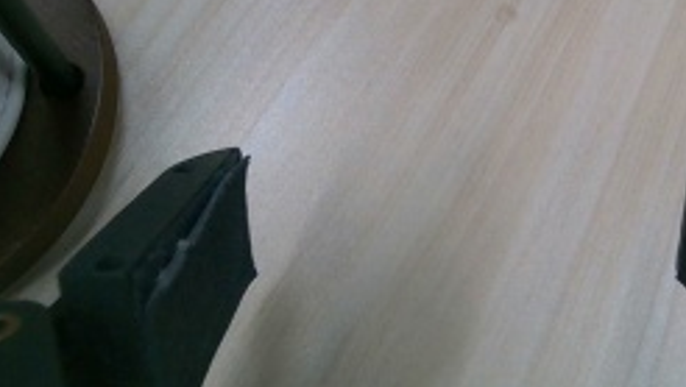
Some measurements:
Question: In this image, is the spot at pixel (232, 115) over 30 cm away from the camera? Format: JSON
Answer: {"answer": false}

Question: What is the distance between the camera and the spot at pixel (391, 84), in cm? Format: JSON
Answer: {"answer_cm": 15.2}

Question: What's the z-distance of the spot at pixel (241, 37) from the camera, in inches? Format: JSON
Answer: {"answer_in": 6.0}

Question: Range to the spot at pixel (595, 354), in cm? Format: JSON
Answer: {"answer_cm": 13.4}

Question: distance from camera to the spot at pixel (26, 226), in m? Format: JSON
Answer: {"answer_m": 0.124}

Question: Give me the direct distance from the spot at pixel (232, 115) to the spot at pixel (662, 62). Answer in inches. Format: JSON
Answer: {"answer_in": 4.6}

